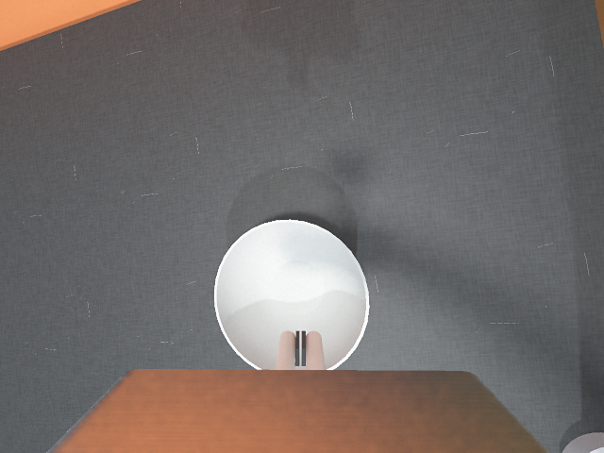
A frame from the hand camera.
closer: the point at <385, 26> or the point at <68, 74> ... the point at <385, 26>
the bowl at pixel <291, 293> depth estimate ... 331 mm
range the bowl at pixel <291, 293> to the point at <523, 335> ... 278 mm
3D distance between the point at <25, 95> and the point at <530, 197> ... 791 mm
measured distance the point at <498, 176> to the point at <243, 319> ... 358 mm
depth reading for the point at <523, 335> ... 283 mm
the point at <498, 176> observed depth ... 290 mm
